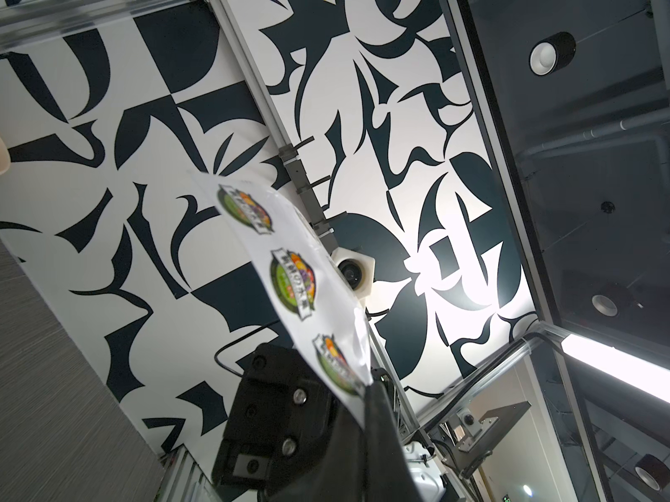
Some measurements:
Is the spot at 395,467 nearer to the camera than the spot at 318,431, or the other way round? Format: JSON
Answer:
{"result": "spot at 395,467"}
How far does the camera sit from the spot at 359,357? [m] Format: JSON
Answer:
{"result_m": 0.097}
Report the point-to-point distance between the spot at 106,333 and the spot at 30,229. [m] Format: JSON
Answer:
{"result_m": 0.207}
Work out how far the spot at 30,229 is from the camera's viewpoint. [m] Format: JSON
Answer:
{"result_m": 0.530}
Say how far the spot at 359,357 is from the spot at 395,467. [m] Format: JSON
Answer:
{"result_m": 0.037}
So how far away from us is the spot at 106,333 in this picture? [m] Format: JSON
Answer:
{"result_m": 0.573}
Now find how far the spot at 318,431 is from the spot at 333,155. [m] Format: JSON
Answer:
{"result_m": 0.550}
